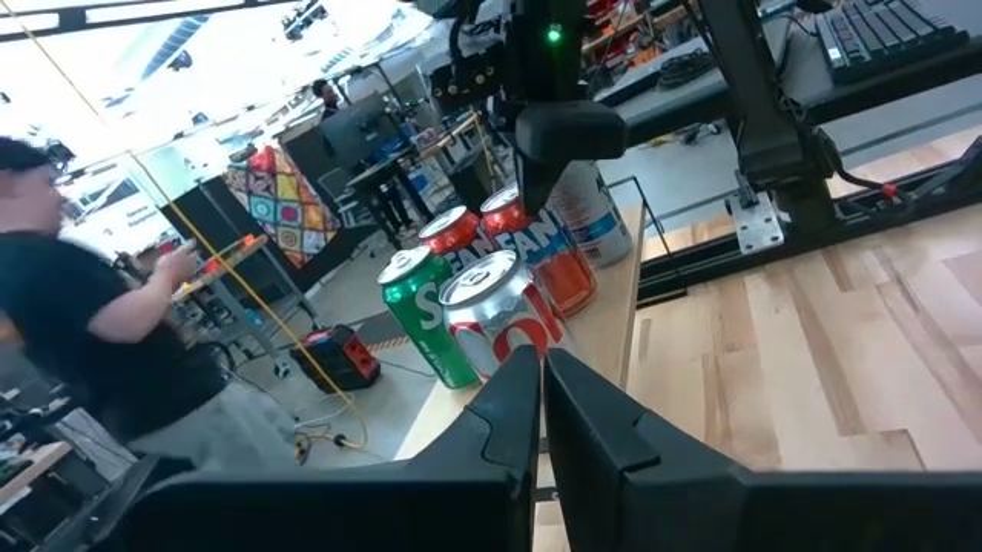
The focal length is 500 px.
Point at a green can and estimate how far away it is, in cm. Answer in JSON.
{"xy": [415, 275], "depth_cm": 40.1}
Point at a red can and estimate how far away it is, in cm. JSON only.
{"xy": [454, 236], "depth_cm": 46.4}
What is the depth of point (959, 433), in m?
0.34
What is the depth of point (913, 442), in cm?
35.5
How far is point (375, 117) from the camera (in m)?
4.18
